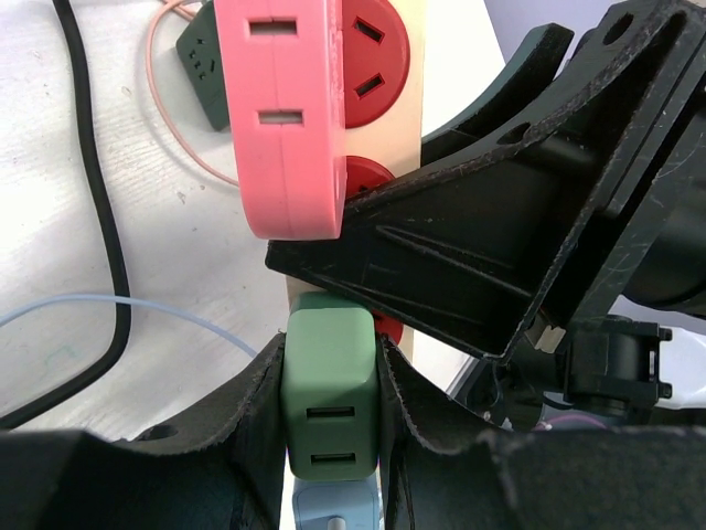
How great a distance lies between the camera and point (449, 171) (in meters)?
0.116

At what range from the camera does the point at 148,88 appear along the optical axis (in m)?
0.250

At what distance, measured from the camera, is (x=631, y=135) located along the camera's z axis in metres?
0.102

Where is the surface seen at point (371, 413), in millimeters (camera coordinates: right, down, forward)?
(3, 38, 114)

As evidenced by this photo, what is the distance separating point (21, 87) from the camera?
0.689ft

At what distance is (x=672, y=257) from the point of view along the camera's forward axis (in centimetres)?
13.3

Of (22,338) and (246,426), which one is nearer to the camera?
(246,426)

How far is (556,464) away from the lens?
1.29 inches

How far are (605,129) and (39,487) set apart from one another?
0.124 meters

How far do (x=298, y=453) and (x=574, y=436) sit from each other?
9.7 centimetres

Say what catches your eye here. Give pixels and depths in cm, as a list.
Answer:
- green two-port USB plug [329,387]: 11.0 cm
- pink adapter [285,109]: 9.2 cm
- light blue plug [332,511]: 14.1 cm

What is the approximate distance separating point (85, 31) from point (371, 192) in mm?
214

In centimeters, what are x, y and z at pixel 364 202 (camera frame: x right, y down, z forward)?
(0.1, -1.9, 12.3)

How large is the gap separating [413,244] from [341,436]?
0.187 ft

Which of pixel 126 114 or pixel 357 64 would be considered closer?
pixel 357 64

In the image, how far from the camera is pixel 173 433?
2.84 inches

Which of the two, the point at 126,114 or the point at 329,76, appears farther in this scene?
the point at 126,114

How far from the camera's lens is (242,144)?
0.296 ft
